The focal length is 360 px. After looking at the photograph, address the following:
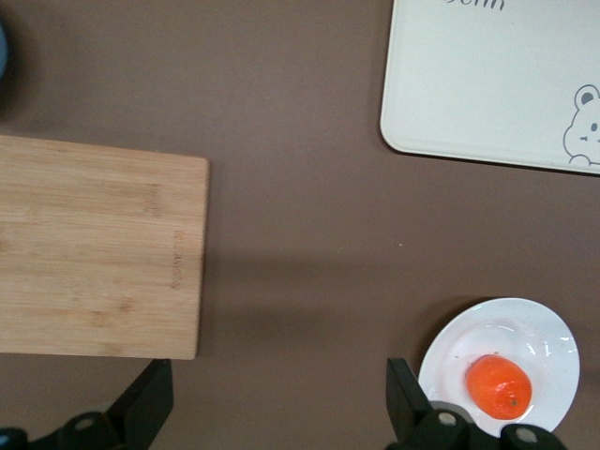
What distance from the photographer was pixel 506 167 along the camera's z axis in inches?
18.24

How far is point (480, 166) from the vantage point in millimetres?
459

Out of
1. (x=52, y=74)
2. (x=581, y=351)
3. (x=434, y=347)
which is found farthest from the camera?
(x=581, y=351)

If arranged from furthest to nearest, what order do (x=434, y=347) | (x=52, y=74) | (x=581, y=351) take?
(x=581, y=351), (x=434, y=347), (x=52, y=74)

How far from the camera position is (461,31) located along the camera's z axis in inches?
17.01

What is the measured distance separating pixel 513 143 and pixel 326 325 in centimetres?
33.0

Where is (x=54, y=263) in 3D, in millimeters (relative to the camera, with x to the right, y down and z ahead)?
(-273, 38, 396)

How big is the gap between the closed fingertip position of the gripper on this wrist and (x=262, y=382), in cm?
32.3

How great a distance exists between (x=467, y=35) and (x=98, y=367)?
1.948ft

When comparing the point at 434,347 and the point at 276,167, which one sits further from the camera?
the point at 434,347

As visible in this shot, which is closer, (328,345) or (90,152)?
(90,152)

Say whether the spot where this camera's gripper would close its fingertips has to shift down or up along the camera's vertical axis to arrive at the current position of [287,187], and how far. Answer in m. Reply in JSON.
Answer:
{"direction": "up", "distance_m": 0.111}

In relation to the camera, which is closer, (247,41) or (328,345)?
(247,41)

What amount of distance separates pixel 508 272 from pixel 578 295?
0.377ft

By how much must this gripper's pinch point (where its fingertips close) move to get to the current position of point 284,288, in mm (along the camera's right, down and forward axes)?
(-12, 10, 282)

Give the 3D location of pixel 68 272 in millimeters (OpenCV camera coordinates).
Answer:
(-259, 48, 399)

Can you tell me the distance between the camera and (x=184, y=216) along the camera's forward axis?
1.332 feet

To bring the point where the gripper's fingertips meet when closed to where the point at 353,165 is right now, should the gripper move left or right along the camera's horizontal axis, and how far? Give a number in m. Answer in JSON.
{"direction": "right", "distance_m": 0.072}

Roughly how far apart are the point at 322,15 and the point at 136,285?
1.226ft

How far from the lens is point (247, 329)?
0.45 meters

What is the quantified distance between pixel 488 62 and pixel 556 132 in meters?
0.13

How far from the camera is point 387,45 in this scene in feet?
1.40

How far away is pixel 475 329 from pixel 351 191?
25.0 centimetres

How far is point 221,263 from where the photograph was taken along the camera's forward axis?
1.418 ft

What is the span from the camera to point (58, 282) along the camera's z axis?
39.9 centimetres

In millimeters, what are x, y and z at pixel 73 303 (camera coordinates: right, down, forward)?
(-257, 83, 404)

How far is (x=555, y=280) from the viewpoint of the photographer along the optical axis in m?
0.49
